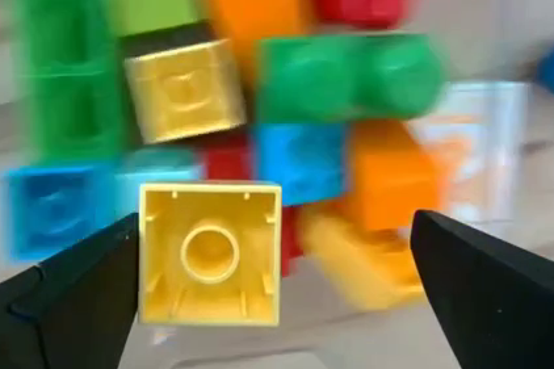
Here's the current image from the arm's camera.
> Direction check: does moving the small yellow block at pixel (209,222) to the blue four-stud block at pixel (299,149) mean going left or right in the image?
right
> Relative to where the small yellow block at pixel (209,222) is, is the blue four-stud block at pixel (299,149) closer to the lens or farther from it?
farther
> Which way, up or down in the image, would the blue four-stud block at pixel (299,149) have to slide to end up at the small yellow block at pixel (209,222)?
down
